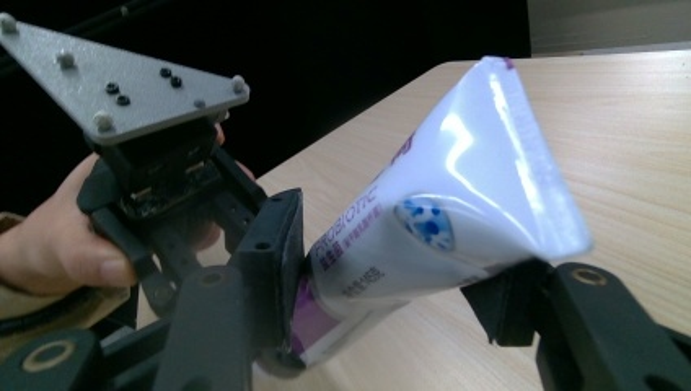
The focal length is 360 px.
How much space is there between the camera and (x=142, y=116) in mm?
129

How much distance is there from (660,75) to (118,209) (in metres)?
0.463

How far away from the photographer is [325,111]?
3.632ft

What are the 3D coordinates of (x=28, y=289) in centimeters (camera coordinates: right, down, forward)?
(-19.5, 5.8, 21.7)

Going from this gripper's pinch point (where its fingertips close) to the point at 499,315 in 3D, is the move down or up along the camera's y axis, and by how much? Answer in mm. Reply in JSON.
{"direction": "down", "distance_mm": 20}

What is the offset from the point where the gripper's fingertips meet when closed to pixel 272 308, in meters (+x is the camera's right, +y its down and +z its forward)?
(-0.024, 0.018, -0.036)

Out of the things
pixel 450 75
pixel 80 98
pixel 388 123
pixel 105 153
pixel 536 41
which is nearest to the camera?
pixel 80 98

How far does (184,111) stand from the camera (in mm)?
136

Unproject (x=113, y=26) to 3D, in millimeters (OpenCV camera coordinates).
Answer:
(-531, -386, 806)

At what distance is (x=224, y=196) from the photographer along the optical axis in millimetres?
182

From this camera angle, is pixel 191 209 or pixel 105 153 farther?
pixel 191 209

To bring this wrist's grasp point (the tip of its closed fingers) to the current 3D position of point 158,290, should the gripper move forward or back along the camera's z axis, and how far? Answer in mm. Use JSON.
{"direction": "forward", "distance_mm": 36}

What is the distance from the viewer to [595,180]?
10.50 inches

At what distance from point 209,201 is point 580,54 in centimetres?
172.1

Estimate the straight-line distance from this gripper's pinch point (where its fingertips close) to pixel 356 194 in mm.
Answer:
287

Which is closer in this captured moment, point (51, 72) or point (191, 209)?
point (51, 72)

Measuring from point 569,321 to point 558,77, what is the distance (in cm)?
45.3

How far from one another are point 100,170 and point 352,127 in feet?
1.452

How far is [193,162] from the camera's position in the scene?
0.170 meters

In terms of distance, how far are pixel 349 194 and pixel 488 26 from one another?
1.116 meters

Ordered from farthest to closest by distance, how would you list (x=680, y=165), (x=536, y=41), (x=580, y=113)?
(x=536, y=41), (x=580, y=113), (x=680, y=165)

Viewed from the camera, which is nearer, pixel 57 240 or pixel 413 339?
pixel 57 240

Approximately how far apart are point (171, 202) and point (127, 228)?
0.071 feet

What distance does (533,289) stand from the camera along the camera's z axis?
7.5 cm

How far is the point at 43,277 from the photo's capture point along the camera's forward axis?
208mm

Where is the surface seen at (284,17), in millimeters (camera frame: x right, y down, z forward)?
(-168, -496, 982)

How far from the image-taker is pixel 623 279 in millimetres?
196
